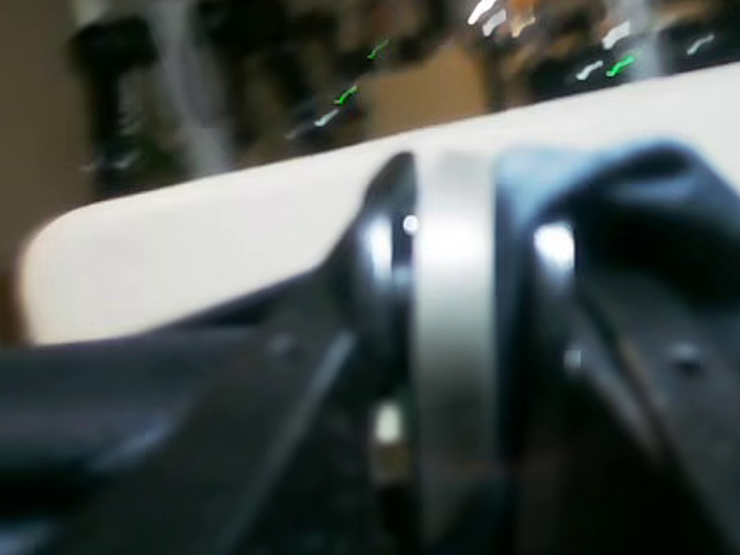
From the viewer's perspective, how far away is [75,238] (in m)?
0.725

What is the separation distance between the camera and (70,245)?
727mm

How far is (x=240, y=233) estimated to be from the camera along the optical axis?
2.306 feet

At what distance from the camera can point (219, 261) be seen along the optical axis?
711 millimetres

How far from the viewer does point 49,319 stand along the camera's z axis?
0.745 meters
